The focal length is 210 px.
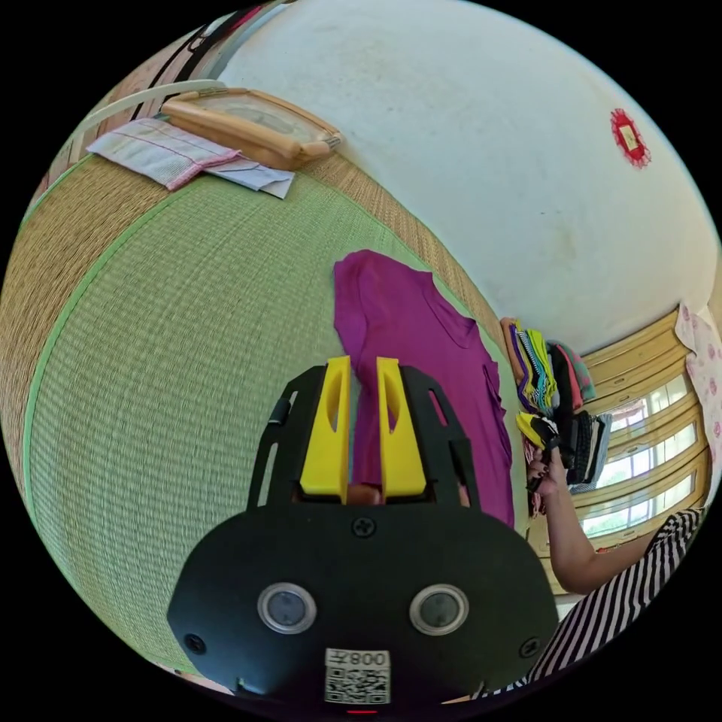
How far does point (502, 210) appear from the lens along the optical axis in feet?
1.870

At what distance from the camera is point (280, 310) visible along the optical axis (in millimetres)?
223

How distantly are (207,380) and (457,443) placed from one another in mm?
191

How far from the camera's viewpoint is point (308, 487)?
0.203 ft

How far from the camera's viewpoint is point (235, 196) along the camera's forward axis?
216 mm

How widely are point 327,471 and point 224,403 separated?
5.62 inches

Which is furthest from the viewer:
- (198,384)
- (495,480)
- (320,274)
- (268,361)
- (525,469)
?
(525,469)

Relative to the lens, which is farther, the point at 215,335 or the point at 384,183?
the point at 384,183

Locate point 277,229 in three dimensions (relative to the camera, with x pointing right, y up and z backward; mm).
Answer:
(-125, 198, -251)

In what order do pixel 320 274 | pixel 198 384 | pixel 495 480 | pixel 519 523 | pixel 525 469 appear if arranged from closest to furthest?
pixel 198 384, pixel 320 274, pixel 495 480, pixel 519 523, pixel 525 469

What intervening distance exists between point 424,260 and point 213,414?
0.615 metres

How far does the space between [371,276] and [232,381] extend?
261mm

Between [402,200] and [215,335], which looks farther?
[402,200]

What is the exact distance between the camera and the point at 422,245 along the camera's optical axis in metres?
0.594

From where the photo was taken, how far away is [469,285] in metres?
0.825

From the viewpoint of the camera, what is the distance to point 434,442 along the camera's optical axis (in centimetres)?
7.5

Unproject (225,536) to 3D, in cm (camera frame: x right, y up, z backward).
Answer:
(-4.0, -4.8, -4.1)

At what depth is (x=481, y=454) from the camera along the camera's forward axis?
0.422m

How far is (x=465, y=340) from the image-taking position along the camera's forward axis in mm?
544

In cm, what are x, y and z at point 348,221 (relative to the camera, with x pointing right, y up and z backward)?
(-3.3, 29.7, -37.2)

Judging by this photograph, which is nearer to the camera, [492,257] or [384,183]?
[384,183]

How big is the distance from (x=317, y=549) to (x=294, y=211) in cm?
40.2

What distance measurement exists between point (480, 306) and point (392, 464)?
3.173 feet
